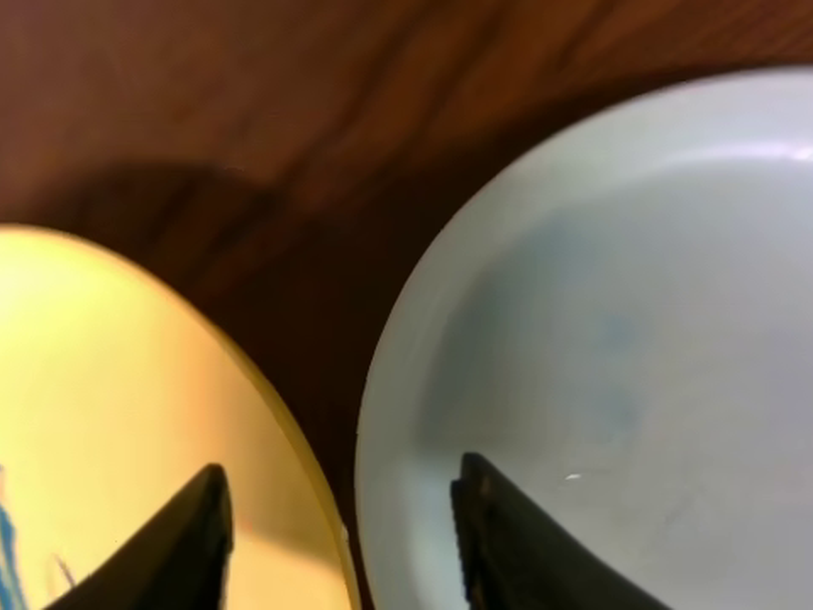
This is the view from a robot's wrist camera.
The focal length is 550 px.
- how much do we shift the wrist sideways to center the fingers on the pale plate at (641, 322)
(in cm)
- right by 7.8 cm
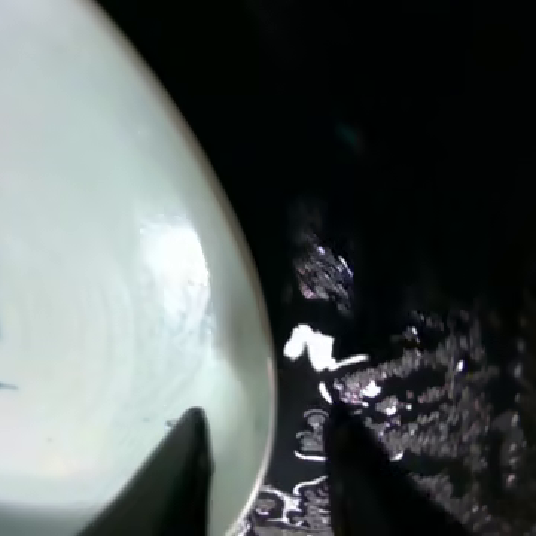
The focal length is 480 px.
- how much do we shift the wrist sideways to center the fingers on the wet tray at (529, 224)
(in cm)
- right by 4.6 cm
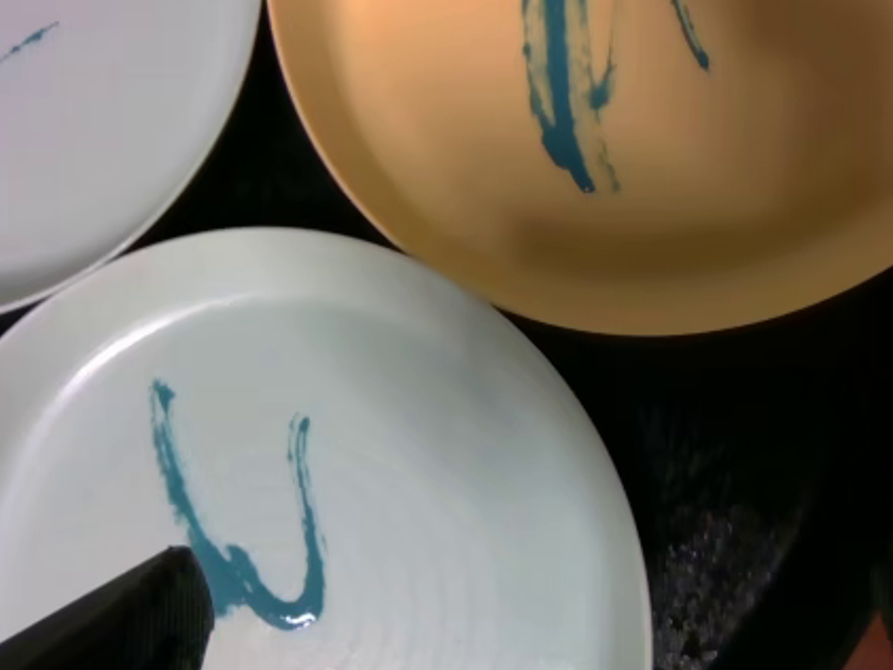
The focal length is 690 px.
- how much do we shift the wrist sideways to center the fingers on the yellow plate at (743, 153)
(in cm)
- right by 5.1 cm
